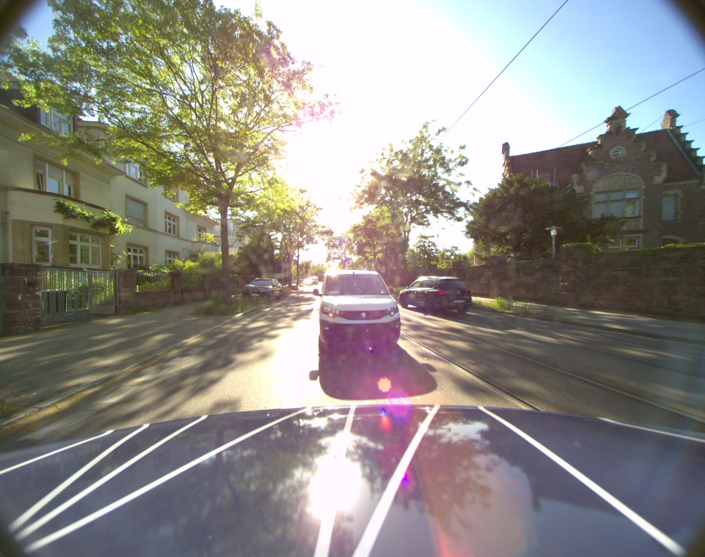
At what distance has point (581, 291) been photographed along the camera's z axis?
10.6m

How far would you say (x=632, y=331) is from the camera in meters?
7.02

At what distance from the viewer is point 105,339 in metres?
6.58

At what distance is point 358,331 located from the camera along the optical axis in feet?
16.5

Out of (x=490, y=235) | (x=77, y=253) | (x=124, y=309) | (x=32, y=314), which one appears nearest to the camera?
(x=32, y=314)

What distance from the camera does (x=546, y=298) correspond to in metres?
12.2

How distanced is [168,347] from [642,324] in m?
13.9

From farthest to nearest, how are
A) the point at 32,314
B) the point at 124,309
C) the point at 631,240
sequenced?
the point at 631,240, the point at 124,309, the point at 32,314

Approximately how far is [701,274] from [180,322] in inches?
659

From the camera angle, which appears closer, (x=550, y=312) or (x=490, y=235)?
(x=550, y=312)

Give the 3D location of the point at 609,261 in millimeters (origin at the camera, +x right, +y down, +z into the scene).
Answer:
(9777, -755, 9453)

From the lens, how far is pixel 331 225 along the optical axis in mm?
45617

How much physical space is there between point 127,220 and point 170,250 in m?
7.75

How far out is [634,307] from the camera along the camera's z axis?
873cm

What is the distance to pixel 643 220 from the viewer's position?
23.7 m

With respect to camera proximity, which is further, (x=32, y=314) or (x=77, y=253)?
(x=77, y=253)

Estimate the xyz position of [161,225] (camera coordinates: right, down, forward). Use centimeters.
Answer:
(-1531, -447, 1972)

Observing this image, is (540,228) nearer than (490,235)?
Yes

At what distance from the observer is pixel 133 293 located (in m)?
10.1

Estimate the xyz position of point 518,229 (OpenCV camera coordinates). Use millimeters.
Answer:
(12296, -3824, 18452)

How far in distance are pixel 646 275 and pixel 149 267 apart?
88.1 feet

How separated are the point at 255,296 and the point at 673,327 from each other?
18.0 metres

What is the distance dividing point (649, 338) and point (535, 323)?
2811 mm
